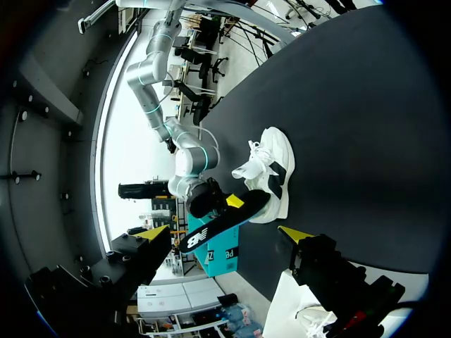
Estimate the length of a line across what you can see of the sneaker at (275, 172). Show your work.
True span ≈ 15.7 cm
Opposite edges: (245, 184), (295, 166)
Span in the image = √((295 - 245)² + (184 - 166)²) = 53 px
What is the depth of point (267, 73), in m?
0.477
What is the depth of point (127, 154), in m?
2.873
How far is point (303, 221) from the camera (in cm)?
35.8
